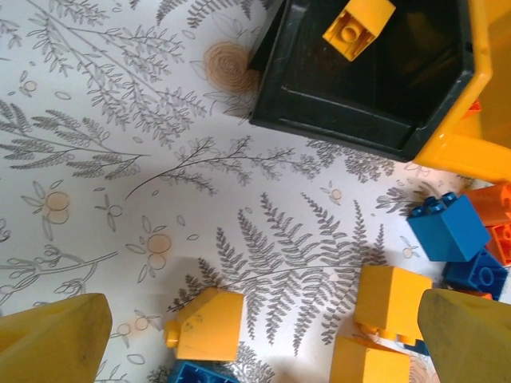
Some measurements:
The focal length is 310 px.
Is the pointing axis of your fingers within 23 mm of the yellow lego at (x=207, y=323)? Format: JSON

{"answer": false}

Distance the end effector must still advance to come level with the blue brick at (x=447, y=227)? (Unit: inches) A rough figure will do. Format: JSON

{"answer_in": 4}

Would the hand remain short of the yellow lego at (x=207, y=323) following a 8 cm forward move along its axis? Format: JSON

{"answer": false}

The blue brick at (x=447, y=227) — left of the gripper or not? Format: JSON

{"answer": false}

